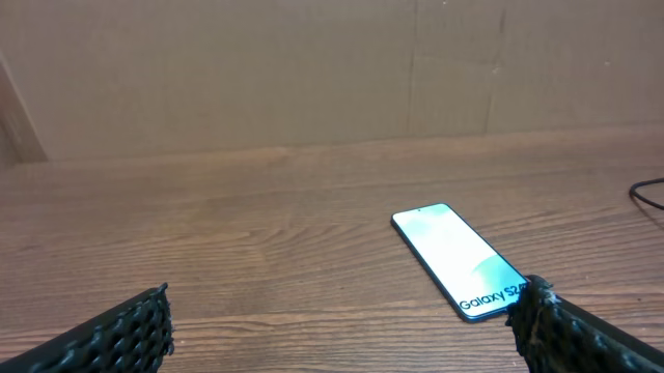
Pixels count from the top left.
(1) camera to the phone at pixel [462, 260] distance pls
[inches]
Solution: 13.0
